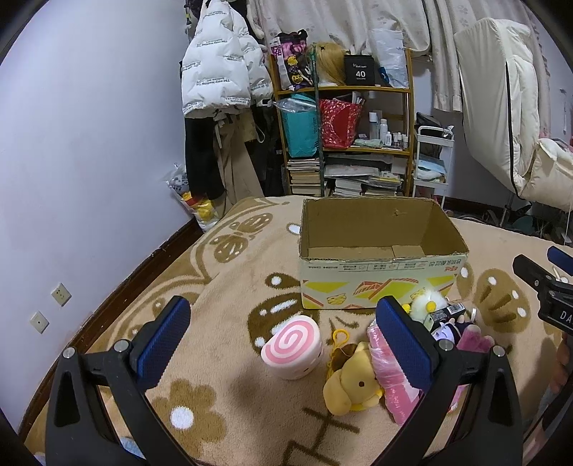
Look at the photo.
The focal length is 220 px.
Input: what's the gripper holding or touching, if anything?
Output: It isn't holding anything.
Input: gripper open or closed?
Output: open
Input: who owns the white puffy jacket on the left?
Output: can't tell from the photo
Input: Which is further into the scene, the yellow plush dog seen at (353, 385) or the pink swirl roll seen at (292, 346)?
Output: The pink swirl roll.
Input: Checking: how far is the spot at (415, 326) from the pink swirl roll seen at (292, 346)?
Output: 192mm.
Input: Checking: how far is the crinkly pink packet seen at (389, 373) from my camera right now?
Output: 181mm.
